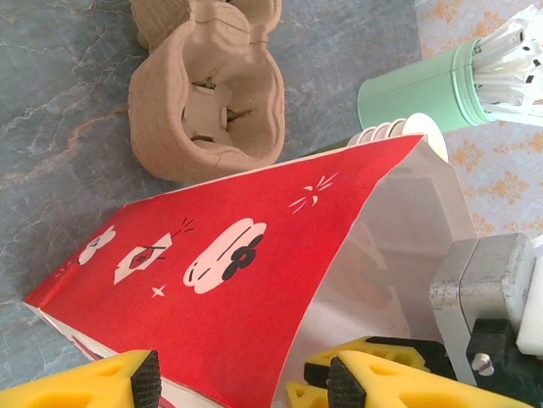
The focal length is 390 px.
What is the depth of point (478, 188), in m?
0.73
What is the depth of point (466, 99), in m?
0.46
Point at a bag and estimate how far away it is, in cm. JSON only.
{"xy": [240, 275], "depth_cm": 12.8}
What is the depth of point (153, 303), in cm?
15.5
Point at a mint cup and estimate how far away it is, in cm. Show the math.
Position in the image: (434, 86)
Endpoints: (358, 108), (473, 83)
Size in the image = √((473 − 358)² + (108 − 83)²) = 118 px
Real size ≈ 15.2 cm
Distance = focal length × real size / size in the image = 390 × 15.2 / 118 = 50.2 cm
